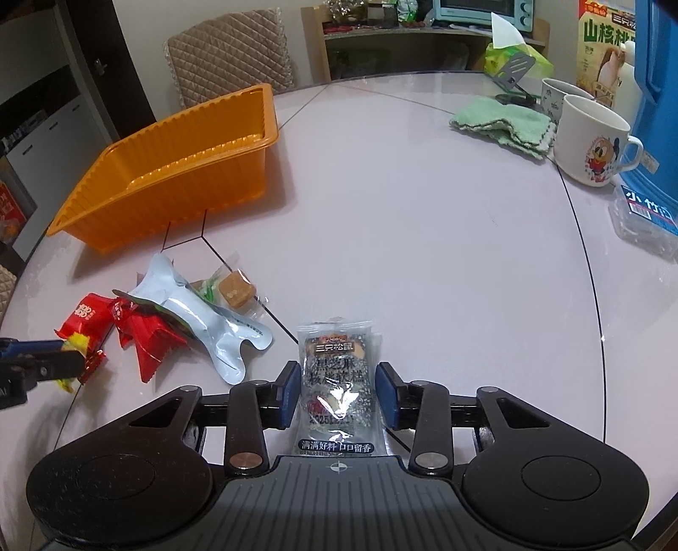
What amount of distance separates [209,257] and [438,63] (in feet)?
4.538

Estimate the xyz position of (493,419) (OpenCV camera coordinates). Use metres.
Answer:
(0.040, 0.032, 0.070)

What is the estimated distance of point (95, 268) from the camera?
11.15 inches

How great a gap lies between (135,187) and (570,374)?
37.0cm

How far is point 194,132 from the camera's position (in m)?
0.372

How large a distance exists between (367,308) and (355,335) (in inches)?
2.38

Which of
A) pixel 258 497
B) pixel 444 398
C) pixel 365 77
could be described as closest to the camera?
pixel 258 497

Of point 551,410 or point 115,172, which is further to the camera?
point 115,172

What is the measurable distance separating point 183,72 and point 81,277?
0.985 meters

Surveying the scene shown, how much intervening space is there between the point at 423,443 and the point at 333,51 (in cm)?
143.6

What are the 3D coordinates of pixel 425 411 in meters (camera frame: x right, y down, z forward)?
(0.023, 0.031, 0.078)

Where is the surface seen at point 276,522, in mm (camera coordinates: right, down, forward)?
(-10, 37, 41)

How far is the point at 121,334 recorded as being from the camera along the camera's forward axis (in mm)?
213

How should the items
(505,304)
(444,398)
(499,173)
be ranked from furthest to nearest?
(499,173)
(505,304)
(444,398)

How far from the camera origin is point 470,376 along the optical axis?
0.565 feet

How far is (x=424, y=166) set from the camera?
0.986 feet

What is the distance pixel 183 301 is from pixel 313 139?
0.907 feet

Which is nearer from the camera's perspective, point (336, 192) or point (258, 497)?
point (258, 497)

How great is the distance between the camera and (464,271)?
0.217 m

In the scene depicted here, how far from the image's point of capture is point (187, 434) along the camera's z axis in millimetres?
67

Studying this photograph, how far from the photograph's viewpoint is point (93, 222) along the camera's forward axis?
0.250 meters

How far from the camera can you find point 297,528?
0.040 m

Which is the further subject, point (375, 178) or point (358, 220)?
point (375, 178)
